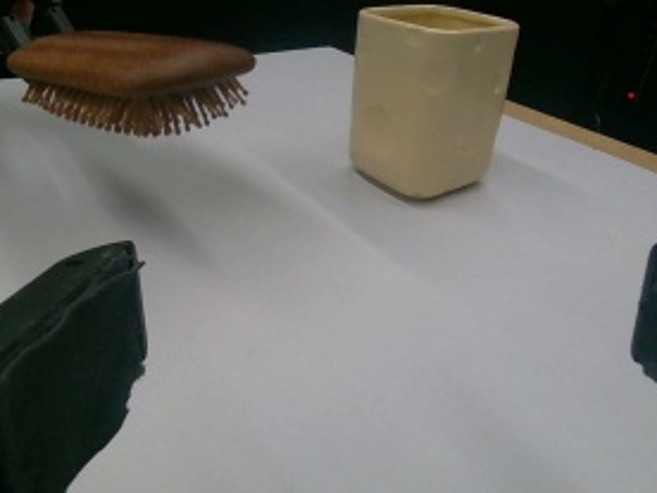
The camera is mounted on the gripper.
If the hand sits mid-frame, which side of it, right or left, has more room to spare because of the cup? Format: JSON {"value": "left"}
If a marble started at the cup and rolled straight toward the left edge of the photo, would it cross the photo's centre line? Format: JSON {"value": "yes"}
